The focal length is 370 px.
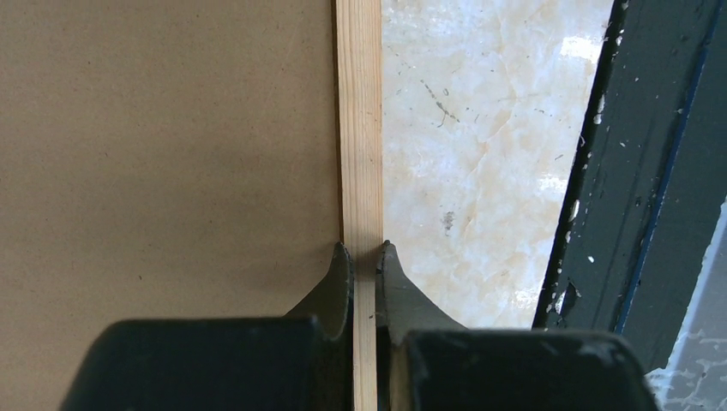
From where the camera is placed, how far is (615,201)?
24.3 centimetres

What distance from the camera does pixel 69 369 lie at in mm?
179

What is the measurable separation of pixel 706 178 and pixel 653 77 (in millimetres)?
84

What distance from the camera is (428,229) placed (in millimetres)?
221

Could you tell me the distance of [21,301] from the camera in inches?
6.59

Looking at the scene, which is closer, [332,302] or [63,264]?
[332,302]

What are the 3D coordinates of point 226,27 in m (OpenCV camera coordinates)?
(-0.054, -0.068, 0.140)

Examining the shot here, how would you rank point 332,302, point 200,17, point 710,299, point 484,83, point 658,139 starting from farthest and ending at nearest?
point 710,299 → point 658,139 → point 484,83 → point 200,17 → point 332,302

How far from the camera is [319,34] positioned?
0.465 feet

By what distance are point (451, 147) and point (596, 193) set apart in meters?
0.11

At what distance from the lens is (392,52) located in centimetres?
19.3

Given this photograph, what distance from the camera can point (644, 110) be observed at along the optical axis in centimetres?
23.1

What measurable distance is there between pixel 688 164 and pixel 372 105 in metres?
0.23

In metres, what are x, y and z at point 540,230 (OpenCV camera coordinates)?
(0.111, 0.016, 0.239)

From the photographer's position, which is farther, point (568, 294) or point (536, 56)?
point (568, 294)

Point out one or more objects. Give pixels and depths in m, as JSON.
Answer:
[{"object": "pale wood strip", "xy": [360, 128], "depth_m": 0.141}]

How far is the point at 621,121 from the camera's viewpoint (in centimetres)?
23.0

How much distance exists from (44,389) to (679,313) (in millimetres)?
403
